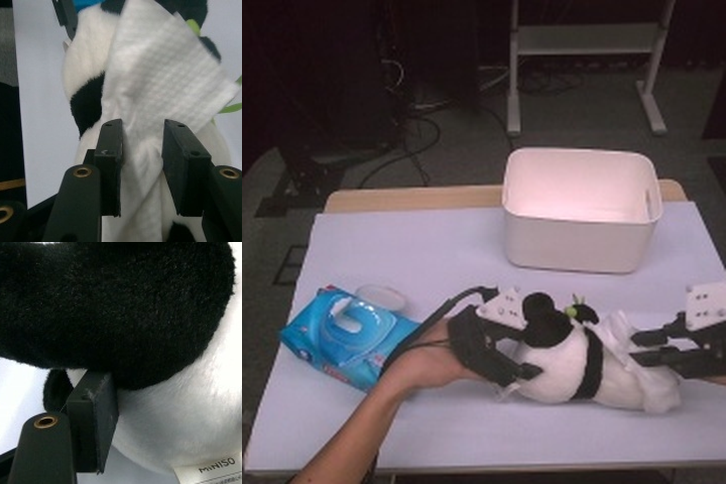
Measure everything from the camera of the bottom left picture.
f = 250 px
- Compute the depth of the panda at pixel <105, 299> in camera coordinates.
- Looks like 6.7 centimetres.
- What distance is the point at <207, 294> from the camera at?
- Roughly 6.6 centimetres.
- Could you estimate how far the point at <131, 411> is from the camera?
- Around 8.7 centimetres.
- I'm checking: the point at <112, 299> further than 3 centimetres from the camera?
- Yep
